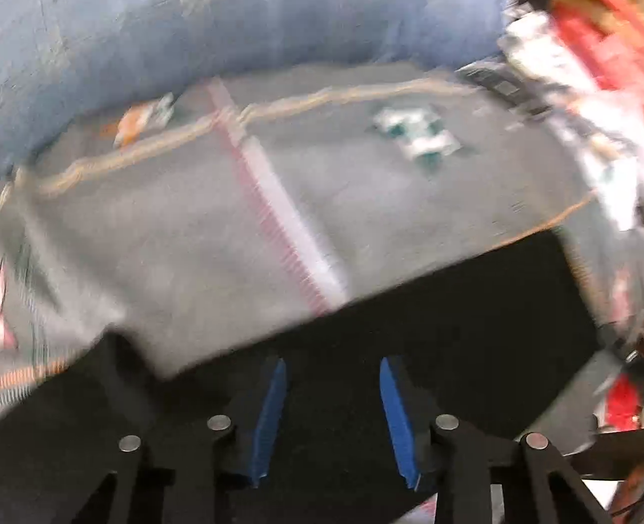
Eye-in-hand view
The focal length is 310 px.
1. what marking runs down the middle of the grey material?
a pale stripe with a reddish edge
2. How far into the scene is the point at (x=292, y=435), counting from the camera? Answer in a sentence.
It's 0.146 meters away.
3. I'd like the distance from the camera to the spot at (x=423, y=337). Tell me briefly.
0.182 meters from the camera.
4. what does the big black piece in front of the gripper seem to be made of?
it looks like it's made of dark fabric.
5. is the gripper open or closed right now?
the gripper is open, with a gap between its two fingers.
6. The point at (x=440, y=57) and the point at (x=419, y=278): which is further from the camera? Answer in a sentence.
The point at (x=440, y=57) is farther.
7. Depth reading at the spot at (x=198, y=217)? Answer in a sentence.
It's 0.201 meters away.
